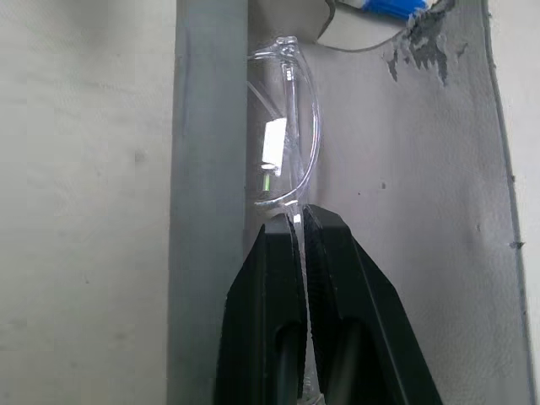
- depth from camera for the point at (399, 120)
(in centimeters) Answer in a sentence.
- The estimated depth of the point at (399, 120) from the camera is 13.2 cm.
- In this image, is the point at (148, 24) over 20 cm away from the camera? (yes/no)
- no
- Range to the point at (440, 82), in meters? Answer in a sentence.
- The z-distance from the camera to the point at (440, 82) is 0.134 m.
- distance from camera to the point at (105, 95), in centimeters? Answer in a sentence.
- The camera is separated from the point at (105, 95) by 11.0 cm.
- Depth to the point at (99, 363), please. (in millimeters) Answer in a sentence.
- The point at (99, 363) is at a depth of 98 mm.
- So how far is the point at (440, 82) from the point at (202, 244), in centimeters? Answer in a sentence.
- The estimated distance from the point at (202, 244) to the point at (440, 82) is 11.4 cm.
